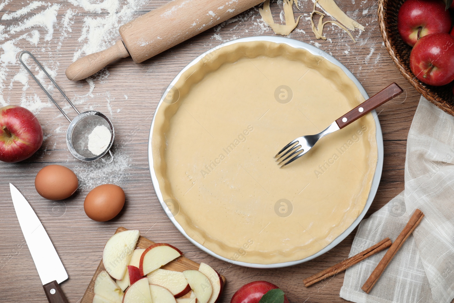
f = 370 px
End to end, the cinnamon stick seen at x=347, y=263 spans about 12.3 cm.
Width-wise, the pie dish seen at x=243, y=147 comes in at 30.4 cm.
End to end, the metal sieve spans about 19.0 cm.
From the viewpoint of this photo, the cinnamon stick seen at x=347, y=263 is 47.2 cm away.
The white ceramic pie dish seen at x=378, y=145 measures 29.4 cm across.
A gripper closing on the apple slice seen at x=119, y=252 needs an opening of about 3.6 cm.
The distance between the lens and the white ceramic pie dish seen at x=378, y=145 is 45.8 cm.
